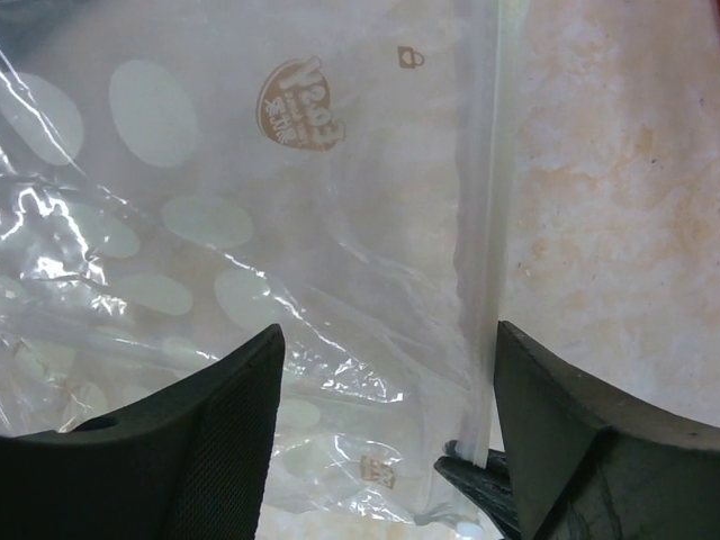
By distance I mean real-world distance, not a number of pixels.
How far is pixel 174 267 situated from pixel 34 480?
9.56 inches

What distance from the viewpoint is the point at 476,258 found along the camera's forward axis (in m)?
0.316

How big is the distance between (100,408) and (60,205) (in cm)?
11.4

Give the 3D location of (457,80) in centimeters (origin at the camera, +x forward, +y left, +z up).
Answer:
(30.3, -6.2, 12.0)

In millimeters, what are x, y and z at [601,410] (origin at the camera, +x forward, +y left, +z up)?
(84, -43, -25)

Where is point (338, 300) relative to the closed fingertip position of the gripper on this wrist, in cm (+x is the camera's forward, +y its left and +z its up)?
(15.2, 2.2, 0.0)

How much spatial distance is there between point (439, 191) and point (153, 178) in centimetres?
16.8

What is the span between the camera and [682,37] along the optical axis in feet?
1.083

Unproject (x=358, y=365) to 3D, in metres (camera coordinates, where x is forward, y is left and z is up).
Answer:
(0.307, 0.001, -0.060)

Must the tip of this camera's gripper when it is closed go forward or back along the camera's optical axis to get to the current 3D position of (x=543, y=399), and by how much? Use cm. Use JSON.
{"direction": "back", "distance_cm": 5.3}

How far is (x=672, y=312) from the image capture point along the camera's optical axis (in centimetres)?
35.4

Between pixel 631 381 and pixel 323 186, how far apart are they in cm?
27.0

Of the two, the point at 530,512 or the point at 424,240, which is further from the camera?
the point at 424,240

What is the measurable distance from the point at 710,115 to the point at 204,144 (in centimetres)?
35.6

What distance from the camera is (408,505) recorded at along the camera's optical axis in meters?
0.321

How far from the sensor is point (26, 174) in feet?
0.864

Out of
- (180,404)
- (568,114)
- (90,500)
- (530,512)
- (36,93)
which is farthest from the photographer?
(568,114)

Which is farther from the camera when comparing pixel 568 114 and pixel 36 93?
pixel 568 114

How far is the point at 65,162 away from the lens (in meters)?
0.266

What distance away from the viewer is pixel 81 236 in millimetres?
270

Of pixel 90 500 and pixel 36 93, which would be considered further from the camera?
pixel 36 93

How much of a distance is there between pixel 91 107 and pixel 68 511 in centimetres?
26.3

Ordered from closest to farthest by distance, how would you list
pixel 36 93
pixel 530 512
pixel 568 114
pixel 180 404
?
1. pixel 180 404
2. pixel 530 512
3. pixel 36 93
4. pixel 568 114

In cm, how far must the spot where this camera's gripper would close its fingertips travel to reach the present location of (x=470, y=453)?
7.2

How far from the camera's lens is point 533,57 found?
1.019ft

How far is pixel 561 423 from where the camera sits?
0.086 meters

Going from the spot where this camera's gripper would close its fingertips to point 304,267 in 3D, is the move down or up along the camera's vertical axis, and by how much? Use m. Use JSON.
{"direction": "up", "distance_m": 0.021}
